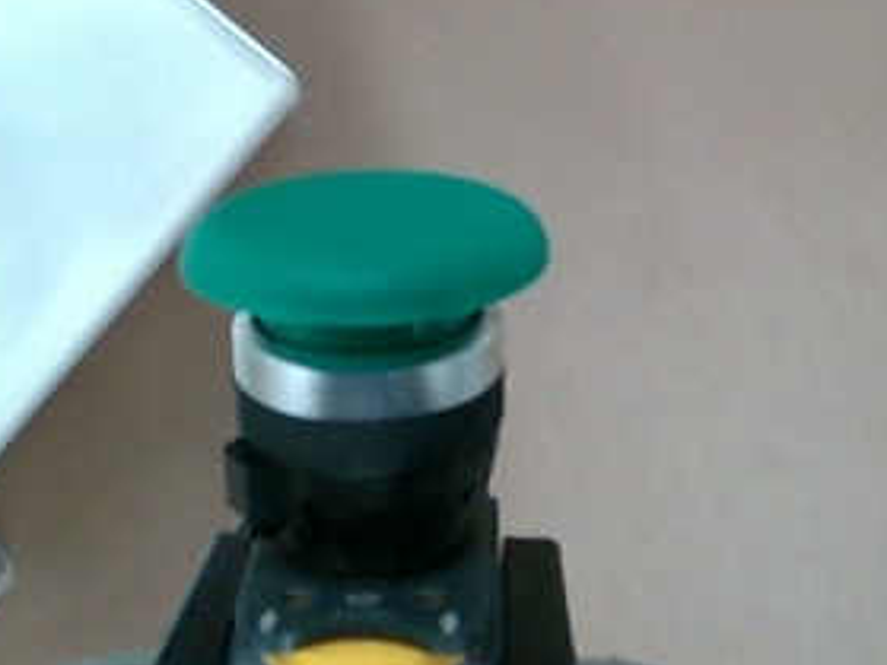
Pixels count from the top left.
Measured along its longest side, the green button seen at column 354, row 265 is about 37 millimetres.
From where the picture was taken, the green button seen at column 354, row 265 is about 122 millimetres away.
